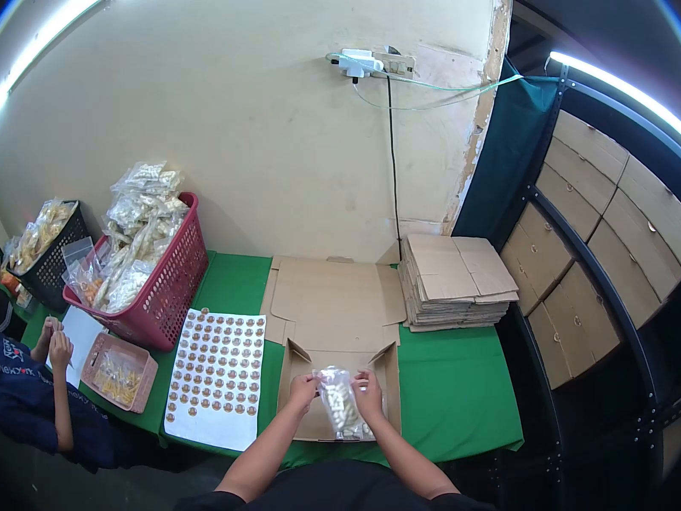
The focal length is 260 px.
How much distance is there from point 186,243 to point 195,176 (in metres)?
0.247

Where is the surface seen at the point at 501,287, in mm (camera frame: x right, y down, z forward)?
(569, 116, 793)

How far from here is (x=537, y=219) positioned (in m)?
0.716

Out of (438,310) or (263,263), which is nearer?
(438,310)

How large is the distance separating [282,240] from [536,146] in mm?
1004

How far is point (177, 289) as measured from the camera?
729mm

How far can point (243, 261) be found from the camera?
3.368ft

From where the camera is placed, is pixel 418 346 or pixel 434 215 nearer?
pixel 418 346

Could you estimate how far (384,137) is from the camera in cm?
71.1

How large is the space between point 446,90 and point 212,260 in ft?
3.456

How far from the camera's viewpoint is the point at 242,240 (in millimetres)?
1012

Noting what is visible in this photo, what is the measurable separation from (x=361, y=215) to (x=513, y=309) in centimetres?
68.7

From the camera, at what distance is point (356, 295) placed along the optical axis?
95.6 centimetres

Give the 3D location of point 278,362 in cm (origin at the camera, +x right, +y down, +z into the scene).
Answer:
(-19.1, 33.2, 75.1)

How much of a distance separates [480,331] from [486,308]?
10.5 cm

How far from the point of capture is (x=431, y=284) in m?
0.796

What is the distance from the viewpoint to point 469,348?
2.634 ft

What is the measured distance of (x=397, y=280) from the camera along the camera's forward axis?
103.4 cm

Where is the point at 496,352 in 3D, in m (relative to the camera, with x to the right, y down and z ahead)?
(0.571, 0.358, 0.788)

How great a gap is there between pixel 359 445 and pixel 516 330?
0.676m

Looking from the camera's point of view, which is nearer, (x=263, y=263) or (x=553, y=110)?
(x=553, y=110)

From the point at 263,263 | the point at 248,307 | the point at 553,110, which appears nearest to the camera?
the point at 553,110

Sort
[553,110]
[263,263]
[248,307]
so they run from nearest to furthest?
[553,110] < [248,307] < [263,263]
